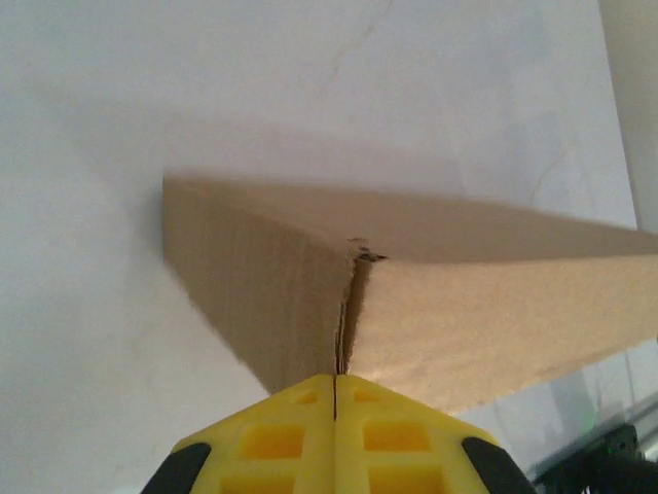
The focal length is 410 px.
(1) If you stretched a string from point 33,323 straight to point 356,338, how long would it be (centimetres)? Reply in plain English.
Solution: Estimated: 16.3 cm.
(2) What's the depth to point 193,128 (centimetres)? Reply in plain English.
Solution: It's 23.1 cm away.
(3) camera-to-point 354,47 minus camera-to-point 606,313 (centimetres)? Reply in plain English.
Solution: It's 11.9 cm deeper.
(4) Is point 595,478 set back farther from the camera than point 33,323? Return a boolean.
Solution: true
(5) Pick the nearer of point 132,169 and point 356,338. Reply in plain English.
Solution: It looks like point 356,338 is nearer.
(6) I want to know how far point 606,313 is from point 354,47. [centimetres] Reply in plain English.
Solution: Close to 24.7 cm.
